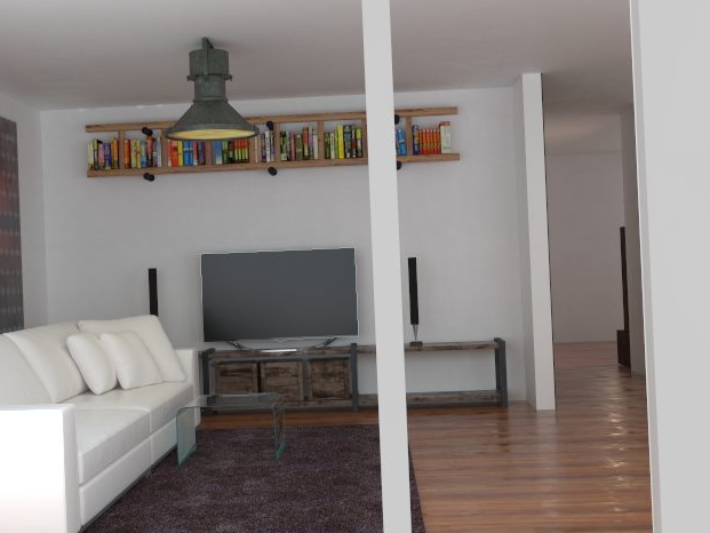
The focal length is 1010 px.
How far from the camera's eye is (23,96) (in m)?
7.57

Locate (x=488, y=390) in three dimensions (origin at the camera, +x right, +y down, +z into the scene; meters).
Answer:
(1.06, 0.99, 8.12)

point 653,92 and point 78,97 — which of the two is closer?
point 653,92

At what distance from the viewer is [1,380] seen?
4.92 metres

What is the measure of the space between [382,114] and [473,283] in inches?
200

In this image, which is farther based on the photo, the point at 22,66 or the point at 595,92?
the point at 595,92

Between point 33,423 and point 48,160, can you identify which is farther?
point 48,160

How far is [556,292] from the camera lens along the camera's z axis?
13.7m

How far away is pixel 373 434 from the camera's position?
6.64 metres

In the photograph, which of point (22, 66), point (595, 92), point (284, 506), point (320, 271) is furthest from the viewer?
point (595, 92)

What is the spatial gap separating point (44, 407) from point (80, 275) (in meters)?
4.34

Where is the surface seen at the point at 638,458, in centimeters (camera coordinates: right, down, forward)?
(156, 106, 566)

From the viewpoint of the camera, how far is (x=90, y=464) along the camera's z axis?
14.2 feet

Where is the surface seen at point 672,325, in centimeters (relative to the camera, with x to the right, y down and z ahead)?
(98, 18, 318)

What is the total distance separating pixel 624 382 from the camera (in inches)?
358

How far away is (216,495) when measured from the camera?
4962mm

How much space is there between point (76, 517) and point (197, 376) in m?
2.89

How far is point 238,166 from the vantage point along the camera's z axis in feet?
26.4

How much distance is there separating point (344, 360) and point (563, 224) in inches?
260

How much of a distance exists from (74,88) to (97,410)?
117 inches

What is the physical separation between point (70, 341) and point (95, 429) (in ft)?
4.65

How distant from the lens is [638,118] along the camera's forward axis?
3246mm

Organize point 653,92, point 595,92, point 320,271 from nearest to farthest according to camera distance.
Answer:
1. point 653,92
2. point 320,271
3. point 595,92
